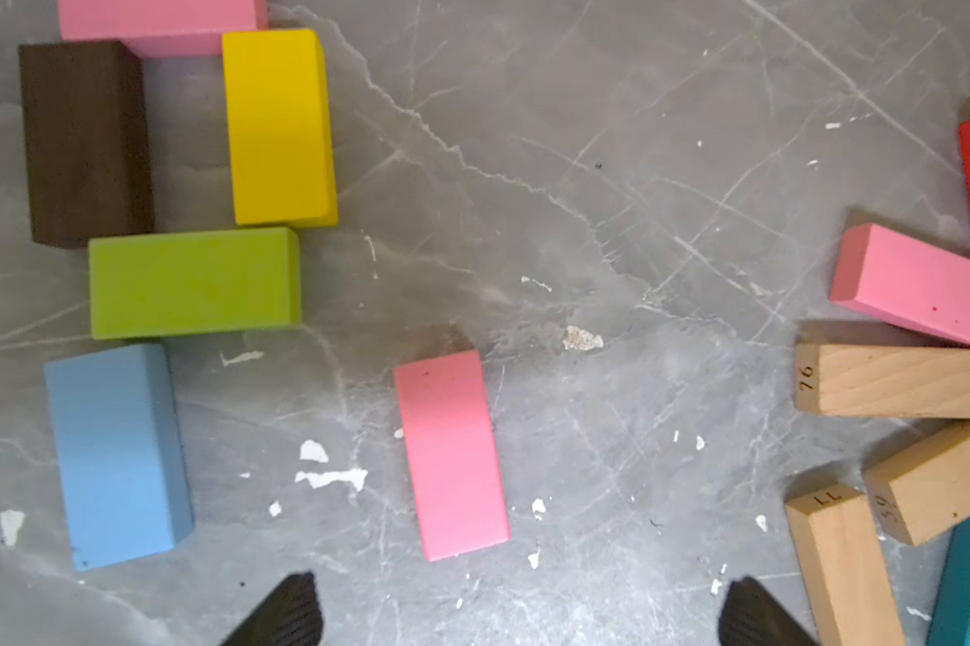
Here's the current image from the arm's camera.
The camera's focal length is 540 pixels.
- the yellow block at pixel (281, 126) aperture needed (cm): 3.3
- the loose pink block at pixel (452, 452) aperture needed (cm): 2.8
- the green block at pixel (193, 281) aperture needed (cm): 3.0
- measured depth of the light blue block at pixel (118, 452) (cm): 16.5
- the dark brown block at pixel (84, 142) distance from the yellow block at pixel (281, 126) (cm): 6.0
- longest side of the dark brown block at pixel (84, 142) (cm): 5.9
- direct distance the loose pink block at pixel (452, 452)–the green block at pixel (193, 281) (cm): 9.7
